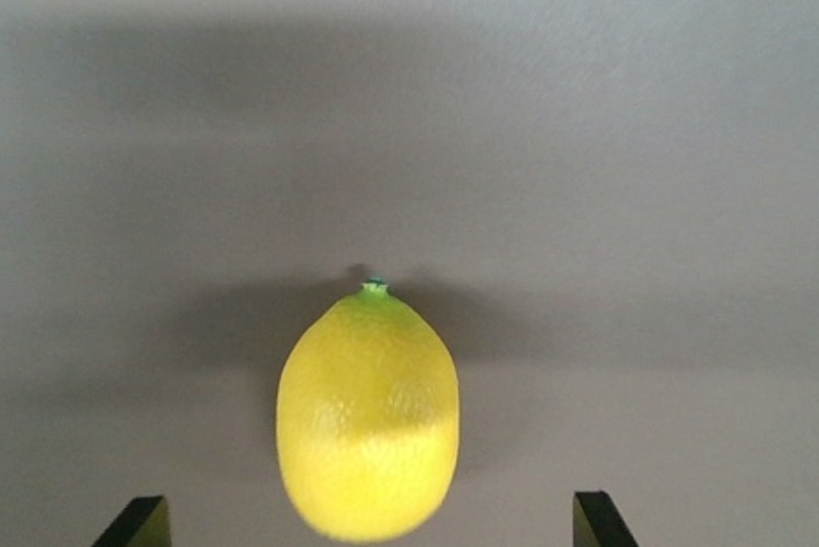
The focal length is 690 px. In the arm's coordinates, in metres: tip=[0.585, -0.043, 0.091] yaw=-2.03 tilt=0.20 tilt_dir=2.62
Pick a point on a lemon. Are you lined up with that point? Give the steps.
Lemon: at (368, 409)
Where the gripper would land: (381, 411)
Offset right in the picture ≈ -0.004 m
Offset up in the picture ≈ 0.000 m
Picture right, in the arm's axes = (cos(yaw), sin(yaw)) = (cos(-2.03), sin(-2.03)) = (-0.443, -0.896)
Picture up, in the arm's axes = (-sin(yaw), cos(yaw)) = (0.896, -0.443)
Move = offset right · picture right + offset up · picture up = -0.004 · (-0.443, -0.896) + 0.000 · (0.896, -0.443) = (0.002, 0.004) m
Target = tip + move = (0.585, -0.043) + (0.002, 0.004) = (0.587, -0.039) m
Distance to move = √(0.002² + 0.004²) = 0.004 m
Lined up (within 0.02 m)? 0.004 < 0.02, so yes
